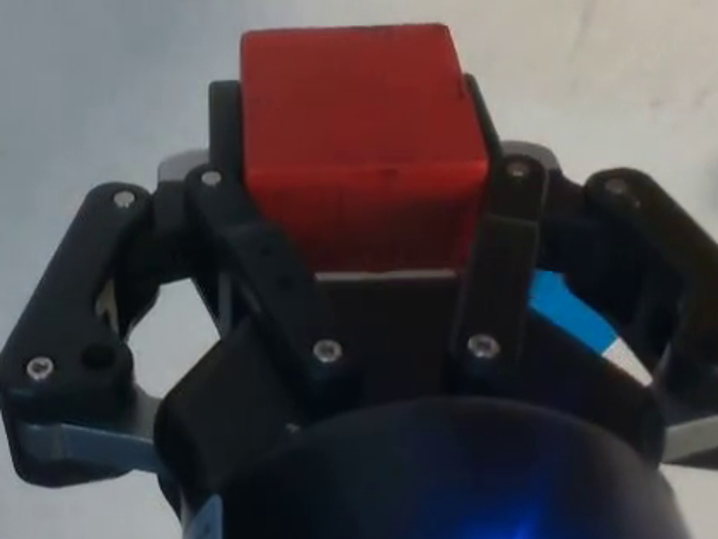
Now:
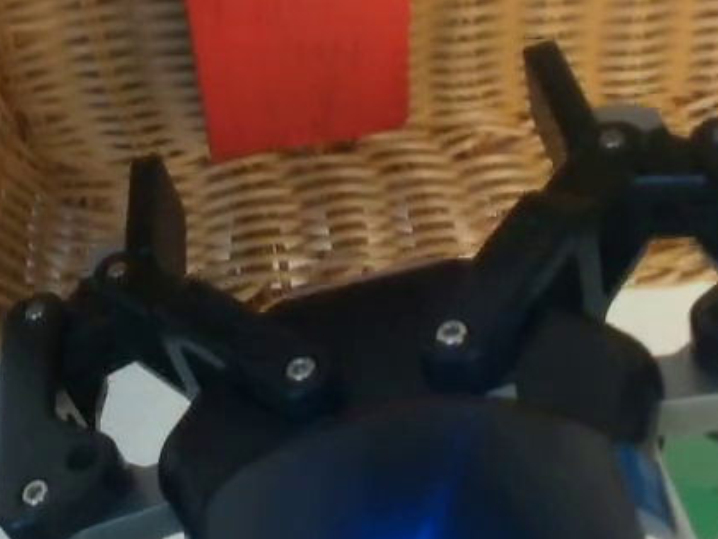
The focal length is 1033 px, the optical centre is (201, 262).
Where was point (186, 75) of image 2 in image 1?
out of view
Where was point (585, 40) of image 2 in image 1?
out of view
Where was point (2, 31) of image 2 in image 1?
out of view
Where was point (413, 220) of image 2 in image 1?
out of view
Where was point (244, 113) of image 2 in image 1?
out of view
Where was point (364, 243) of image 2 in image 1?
out of view
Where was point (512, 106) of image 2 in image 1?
out of view
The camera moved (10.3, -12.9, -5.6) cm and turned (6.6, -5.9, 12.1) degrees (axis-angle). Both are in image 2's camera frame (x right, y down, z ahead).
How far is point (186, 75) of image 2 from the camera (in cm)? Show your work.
Match in image 1: out of view, so can't triangulate
Estimated depth: about 29.7 cm
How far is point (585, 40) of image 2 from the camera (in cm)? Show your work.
Match in image 1: out of view, so can't triangulate
Estimated depth: about 30.2 cm
